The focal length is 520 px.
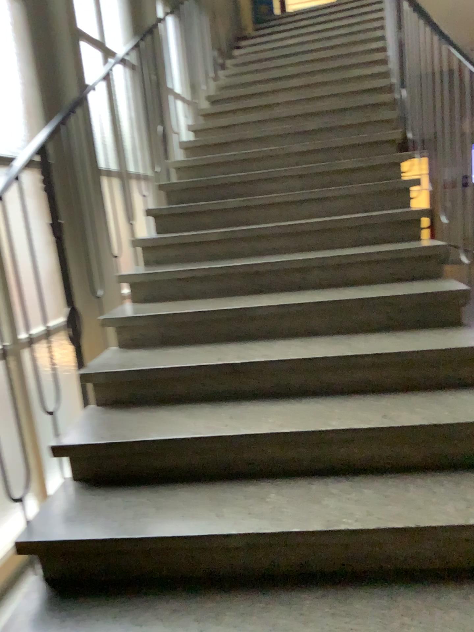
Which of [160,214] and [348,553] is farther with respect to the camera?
[160,214]

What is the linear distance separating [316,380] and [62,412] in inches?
39.8

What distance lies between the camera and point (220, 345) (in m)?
2.21

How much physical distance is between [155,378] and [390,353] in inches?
36.0

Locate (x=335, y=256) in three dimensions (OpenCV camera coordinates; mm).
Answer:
(492, -258, 2572)

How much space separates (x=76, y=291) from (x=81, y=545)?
1857 mm

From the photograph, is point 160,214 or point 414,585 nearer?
point 414,585

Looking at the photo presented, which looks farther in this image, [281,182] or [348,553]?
[281,182]

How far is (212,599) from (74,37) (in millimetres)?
2903

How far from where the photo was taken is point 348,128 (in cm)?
366

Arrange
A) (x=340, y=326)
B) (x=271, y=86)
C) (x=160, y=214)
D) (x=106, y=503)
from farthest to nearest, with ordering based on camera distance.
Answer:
1. (x=271, y=86)
2. (x=160, y=214)
3. (x=340, y=326)
4. (x=106, y=503)

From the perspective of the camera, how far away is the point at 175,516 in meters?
1.57

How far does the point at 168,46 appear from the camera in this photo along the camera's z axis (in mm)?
3957

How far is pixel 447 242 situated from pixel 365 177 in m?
0.72

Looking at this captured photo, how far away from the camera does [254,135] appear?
397 cm

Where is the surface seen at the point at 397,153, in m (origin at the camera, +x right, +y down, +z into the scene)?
(1.00, -0.97, 3.24)

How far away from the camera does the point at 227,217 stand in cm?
313

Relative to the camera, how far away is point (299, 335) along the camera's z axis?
7.48ft

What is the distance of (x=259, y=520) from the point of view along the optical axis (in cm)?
151

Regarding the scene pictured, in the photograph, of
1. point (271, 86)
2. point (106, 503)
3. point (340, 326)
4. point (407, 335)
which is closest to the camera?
point (106, 503)

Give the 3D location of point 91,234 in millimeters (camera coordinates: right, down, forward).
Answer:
(-824, -425, 2971)

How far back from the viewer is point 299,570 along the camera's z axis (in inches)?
59.8

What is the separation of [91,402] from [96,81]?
192 cm
